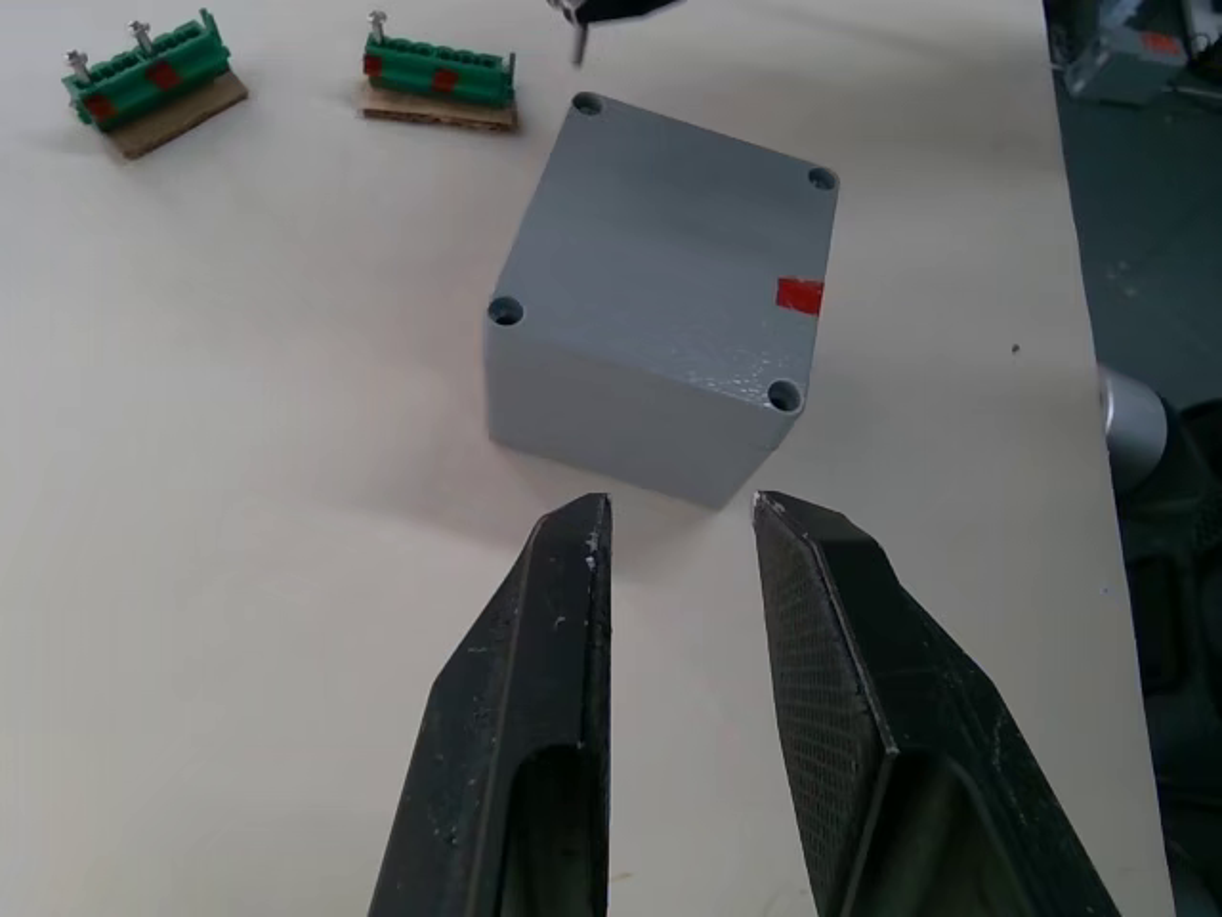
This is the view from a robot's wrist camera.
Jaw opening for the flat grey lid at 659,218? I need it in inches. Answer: About 2.7in
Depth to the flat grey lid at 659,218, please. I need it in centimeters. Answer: About 17.9cm
